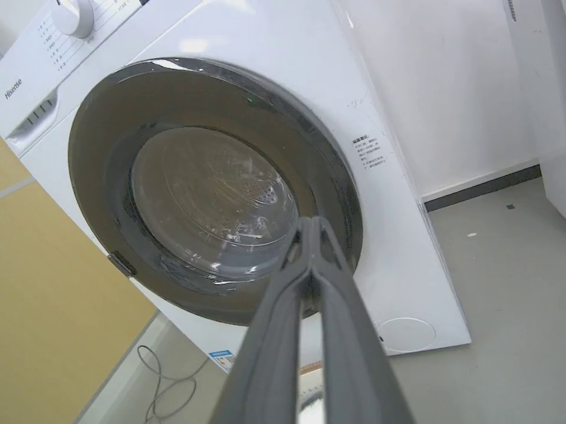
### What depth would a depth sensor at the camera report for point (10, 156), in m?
I'd estimate 0.984 m.

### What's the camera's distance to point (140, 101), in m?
Looks like 0.395 m.

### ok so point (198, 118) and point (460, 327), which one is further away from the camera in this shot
Point (460, 327).

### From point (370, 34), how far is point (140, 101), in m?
It's about 0.612 m.

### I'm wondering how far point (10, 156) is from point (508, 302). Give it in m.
That's roughly 1.488 m.

